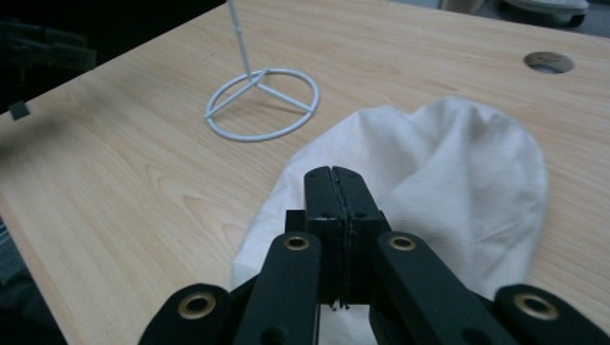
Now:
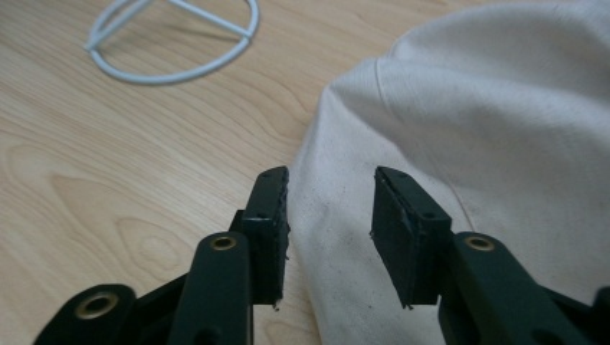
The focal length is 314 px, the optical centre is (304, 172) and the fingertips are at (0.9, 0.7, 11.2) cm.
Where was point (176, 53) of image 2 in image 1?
[261, 121]
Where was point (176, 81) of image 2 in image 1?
[261, 139]
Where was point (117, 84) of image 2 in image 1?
[223, 140]
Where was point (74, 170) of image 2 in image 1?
[196, 193]
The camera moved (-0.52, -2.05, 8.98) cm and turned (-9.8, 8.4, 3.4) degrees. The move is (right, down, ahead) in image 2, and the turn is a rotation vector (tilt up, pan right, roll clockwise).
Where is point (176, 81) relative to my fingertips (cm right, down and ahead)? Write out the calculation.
Match in image 1: (261, 139)
Lens distortion: small
With the camera's turn undone = (261, 139) rotated by (9.8, -8.4, -3.4) degrees = (207, 85)
Disparity in x = 207 − 176 = 31 px
Pixels from centre = 207 − 304 = -97 px
Depth = (focal length × move right − pixels from centre × move ahead) ÷ disparity = (314 × (-0.52) − (-97) × 8.98) ÷ 31 = (-163.28 − (-871.06)) ÷ 31 = 707.78 ÷ 31 = 22.8 cm
Right of the camera = (x − centre x) × depth ÷ focal length = (176 − 304) × 22.8 ÷ 314 = -9.3 cm
Down from the camera = (y − centre y) × depth ÷ focal length = (81 − 172) × 22.8 ÷ 314 = -6.6 cm
Offset = (right, down, depth) − fingertips = (-9.3, -6.6, 22.8) − (0.9, 0.7, 11.2) = (-10.2, -7.3, 11.6) cm
Between the fingers? no
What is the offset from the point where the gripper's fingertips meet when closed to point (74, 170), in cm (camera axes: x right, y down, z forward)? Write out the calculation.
Match in image 1: (196, 193)
Lens distortion: small
With the camera's turn undone = (196, 193) rotated by (9.8, -8.4, -3.4) degrees = (141, 147)
Disparity in x = 141 − 74 = 67 px
Pixels from centre = 141 − 304 = -163 px
Depth = (focal length × move right − pixels from centre × move ahead) ÷ disparity = (314 × (-0.52) − (-163) × 8.98) ÷ 67 = (-163.28 − (-1463.74)) ÷ 67 = 1300.46 ÷ 67 = 19.4 cm
Right of the camera ≈ -14.4 cm
Down from the camera ≈ -0.1 cm
Offset = (right, down, depth) − fingertips = (-14.4, -0.1, 19.4) − (0.9, 0.7, 11.2) = (-15.3, -0.8, 8.2) cm
Between the fingers? no
